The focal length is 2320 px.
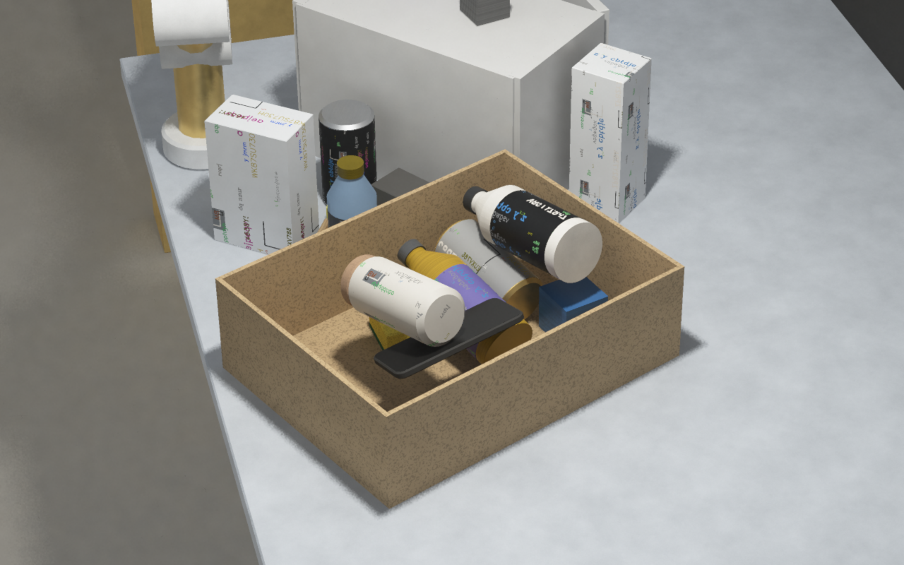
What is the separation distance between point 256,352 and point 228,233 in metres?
0.299

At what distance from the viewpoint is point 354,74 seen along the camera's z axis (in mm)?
2761

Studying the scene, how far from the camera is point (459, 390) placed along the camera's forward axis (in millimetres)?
2323

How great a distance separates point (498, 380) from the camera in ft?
7.729

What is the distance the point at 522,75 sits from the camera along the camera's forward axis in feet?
8.596

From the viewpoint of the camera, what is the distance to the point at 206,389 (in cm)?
401.1

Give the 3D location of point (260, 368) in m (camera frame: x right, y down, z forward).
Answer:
(-0.203, 0.091, 2.456)

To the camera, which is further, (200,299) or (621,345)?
(200,299)

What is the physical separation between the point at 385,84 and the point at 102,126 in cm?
207.2

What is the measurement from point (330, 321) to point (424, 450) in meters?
0.308

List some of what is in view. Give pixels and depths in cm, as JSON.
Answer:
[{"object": "can", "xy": [346, 138], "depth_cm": 270.8}, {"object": "jar", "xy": [403, 299], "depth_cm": 237.6}]

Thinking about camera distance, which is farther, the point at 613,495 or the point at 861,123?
the point at 861,123

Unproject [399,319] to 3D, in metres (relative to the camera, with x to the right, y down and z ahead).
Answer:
(-0.054, 0.038, 2.382)

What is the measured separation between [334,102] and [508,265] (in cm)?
33.6

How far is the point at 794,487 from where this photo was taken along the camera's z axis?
2360 mm

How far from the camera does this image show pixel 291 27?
4133 millimetres

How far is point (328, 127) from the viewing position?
2707mm

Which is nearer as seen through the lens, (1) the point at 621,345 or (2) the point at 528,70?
(1) the point at 621,345
